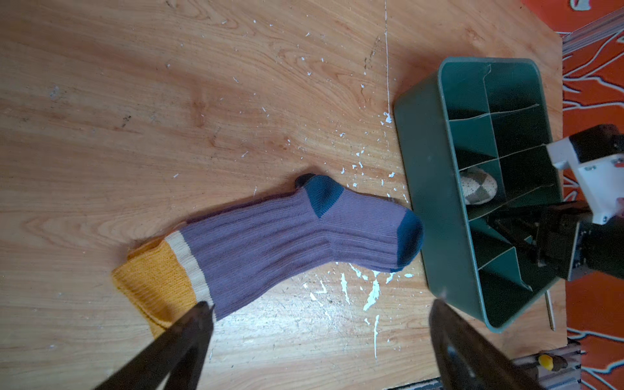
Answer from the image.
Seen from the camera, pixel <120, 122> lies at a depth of 19 centimetres.
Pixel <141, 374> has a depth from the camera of 6 centimetres.
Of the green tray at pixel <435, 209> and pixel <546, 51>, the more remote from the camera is pixel <546, 51>.
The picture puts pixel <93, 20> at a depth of 19 centimetres.
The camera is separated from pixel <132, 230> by 19 centimetres.
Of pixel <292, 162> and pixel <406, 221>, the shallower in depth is pixel <292, 162>.
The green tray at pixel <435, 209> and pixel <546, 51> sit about 59 centimetres from each other.
